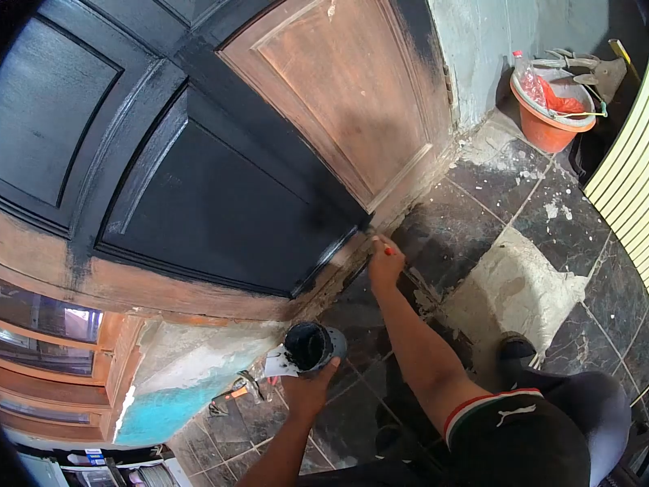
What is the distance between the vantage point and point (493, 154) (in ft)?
2.056

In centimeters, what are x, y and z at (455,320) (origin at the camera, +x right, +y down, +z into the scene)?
(34.3, 20.5, 57.3)

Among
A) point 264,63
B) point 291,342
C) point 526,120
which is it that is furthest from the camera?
point 526,120

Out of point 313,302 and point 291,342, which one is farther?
point 313,302

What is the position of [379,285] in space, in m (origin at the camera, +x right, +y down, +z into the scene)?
(0.117, 0.091, 0.523)

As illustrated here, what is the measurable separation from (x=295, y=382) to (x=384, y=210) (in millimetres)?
548

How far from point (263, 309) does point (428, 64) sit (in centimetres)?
74.8

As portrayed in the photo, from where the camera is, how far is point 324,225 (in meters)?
0.603

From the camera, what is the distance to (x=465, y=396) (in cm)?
26.8

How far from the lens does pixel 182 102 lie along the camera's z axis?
0.246 m

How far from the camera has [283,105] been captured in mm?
340

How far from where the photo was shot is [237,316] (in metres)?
0.610

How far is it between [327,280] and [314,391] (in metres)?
0.424

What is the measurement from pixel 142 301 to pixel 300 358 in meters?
0.332

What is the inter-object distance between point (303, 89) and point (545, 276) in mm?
721

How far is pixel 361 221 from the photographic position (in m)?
0.669

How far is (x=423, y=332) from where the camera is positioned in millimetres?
418

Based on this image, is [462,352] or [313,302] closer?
[462,352]

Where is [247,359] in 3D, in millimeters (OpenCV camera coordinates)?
(-282, 409, 797)

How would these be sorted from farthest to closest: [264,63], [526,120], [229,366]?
[229,366] > [526,120] > [264,63]

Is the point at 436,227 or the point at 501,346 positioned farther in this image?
the point at 436,227

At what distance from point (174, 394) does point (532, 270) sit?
1226mm

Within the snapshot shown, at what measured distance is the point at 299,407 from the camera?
0.354 metres
